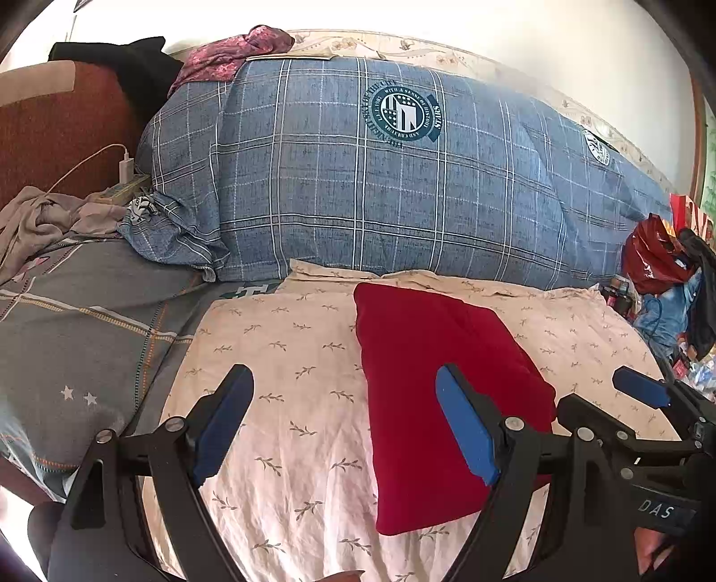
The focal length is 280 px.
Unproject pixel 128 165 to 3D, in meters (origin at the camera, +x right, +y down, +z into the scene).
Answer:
(-0.478, -0.281, 0.421)

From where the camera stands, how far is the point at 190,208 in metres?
0.439

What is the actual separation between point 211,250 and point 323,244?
20.9cm

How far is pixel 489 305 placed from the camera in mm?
433

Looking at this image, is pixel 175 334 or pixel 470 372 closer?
pixel 470 372

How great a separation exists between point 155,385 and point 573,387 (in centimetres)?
56.0

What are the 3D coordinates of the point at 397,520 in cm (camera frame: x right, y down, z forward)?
(3.6, 15.7, 13.9)

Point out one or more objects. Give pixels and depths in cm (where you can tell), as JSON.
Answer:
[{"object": "cream leaf-print sheet", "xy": [278, 358], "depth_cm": 31.7}, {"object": "dark red garment", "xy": [409, 395], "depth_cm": 20.8}, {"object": "big blue plaid duvet", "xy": [402, 192], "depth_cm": 46.7}, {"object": "red bag", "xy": [649, 255]}]

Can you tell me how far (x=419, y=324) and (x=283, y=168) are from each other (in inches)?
14.25

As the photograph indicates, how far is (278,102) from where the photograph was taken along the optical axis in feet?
1.383

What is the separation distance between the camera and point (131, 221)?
1.200ft

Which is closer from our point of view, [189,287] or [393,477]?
[393,477]

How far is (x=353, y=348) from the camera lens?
13.03 inches

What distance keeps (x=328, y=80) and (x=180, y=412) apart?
1.911ft

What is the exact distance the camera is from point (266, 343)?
338 mm

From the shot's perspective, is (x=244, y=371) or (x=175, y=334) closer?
(x=244, y=371)

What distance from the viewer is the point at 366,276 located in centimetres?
49.4

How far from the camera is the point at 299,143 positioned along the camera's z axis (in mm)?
443
